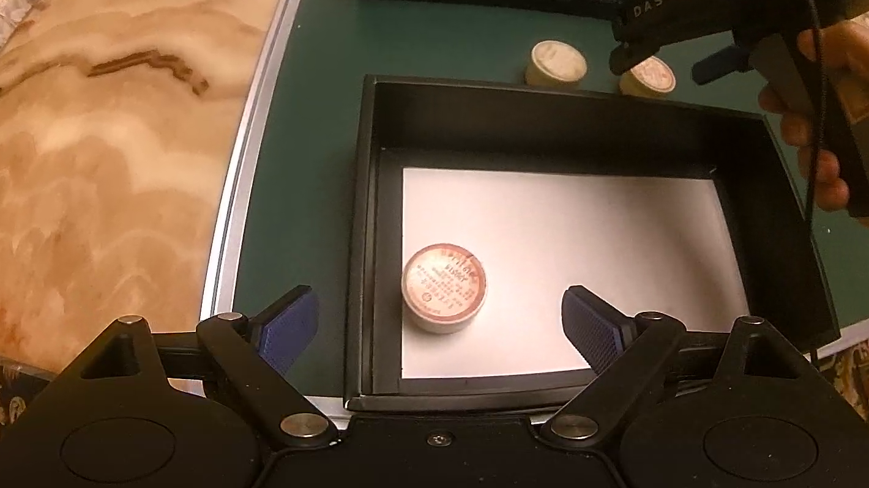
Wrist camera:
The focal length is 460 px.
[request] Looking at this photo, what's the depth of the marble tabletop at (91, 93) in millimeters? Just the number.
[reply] 293
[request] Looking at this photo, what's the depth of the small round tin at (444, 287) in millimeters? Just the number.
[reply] 209
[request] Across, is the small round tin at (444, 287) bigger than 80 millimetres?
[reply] no
